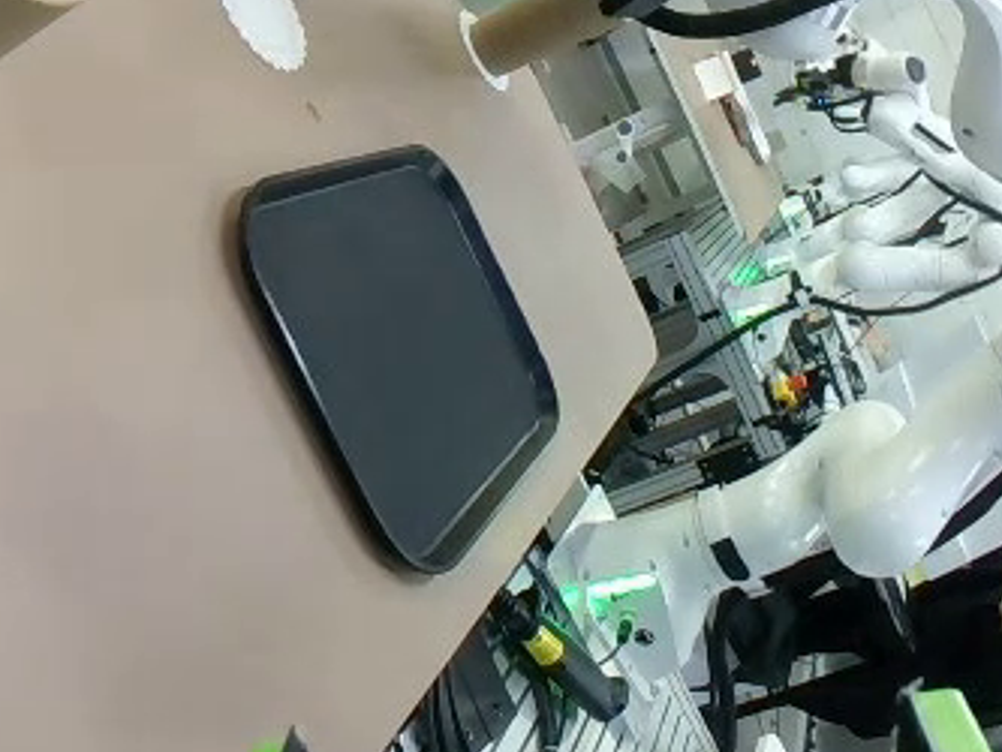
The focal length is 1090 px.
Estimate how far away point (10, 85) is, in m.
0.470
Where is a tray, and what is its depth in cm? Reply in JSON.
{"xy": [398, 347], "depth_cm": 72.9}
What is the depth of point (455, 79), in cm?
103.0
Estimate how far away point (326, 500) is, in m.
0.589
